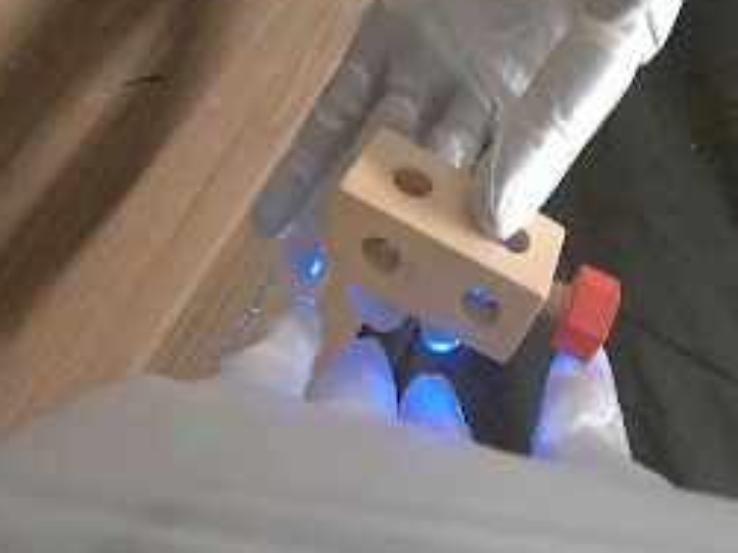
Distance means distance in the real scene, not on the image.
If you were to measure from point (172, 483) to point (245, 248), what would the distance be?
34.9cm

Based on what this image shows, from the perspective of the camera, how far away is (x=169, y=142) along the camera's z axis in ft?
1.05

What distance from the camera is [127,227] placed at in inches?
12.55

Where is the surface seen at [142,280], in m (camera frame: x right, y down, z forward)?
(-0.103, 0.003, 0.346)

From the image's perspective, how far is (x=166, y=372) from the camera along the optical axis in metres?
0.40

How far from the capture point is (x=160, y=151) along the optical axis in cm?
31.7

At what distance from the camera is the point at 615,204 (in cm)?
74.9

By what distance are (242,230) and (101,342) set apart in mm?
100

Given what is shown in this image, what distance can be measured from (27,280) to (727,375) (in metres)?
0.66

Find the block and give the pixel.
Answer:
[448,251]

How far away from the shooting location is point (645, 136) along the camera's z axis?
77.3 cm

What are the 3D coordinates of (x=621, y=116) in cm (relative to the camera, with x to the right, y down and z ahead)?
(31.9, -18.7, 78.6)

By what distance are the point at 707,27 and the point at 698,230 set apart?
0.900 feet

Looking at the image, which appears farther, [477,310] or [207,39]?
[207,39]

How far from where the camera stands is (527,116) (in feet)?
0.63

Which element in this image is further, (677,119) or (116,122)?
(677,119)

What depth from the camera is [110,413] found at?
8.3 centimetres

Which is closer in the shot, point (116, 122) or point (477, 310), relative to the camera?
point (477, 310)
